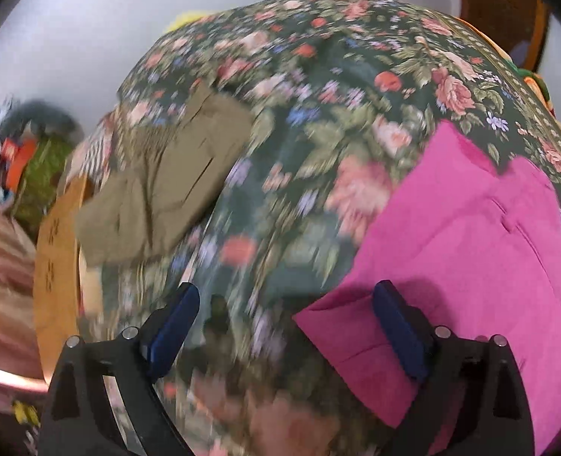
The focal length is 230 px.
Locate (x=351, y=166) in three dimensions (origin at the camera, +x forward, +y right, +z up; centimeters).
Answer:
(13.4, 4.3, 3.8)

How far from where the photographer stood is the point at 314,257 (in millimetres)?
121

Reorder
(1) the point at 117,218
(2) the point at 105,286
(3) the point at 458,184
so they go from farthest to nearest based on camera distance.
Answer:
(1) the point at 117,218, (2) the point at 105,286, (3) the point at 458,184

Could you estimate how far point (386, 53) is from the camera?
173 mm

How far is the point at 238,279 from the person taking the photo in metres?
0.141

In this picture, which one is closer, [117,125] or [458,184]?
[458,184]

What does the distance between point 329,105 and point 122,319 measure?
0.297 meters

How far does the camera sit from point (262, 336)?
0.381 feet

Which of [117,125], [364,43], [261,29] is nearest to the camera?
[364,43]

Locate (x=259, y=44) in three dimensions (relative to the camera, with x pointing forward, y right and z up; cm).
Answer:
(31.2, -3.9, 32.3)

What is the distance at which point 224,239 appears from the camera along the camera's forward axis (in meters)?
0.150

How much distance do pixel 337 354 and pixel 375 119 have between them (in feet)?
0.535

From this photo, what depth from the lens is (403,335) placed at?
72 millimetres

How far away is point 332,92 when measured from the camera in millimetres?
168

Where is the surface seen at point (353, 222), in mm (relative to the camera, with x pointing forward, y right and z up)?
(121, 40, 3)

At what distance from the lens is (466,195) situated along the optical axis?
0.101 m

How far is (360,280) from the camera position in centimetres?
10.8

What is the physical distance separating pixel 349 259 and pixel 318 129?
10.1cm

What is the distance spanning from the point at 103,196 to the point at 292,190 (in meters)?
0.337

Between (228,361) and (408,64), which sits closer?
(228,361)

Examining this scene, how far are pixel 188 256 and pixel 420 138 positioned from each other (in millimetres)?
248

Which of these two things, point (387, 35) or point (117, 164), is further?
point (117, 164)

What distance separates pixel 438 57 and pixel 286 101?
19.1 centimetres
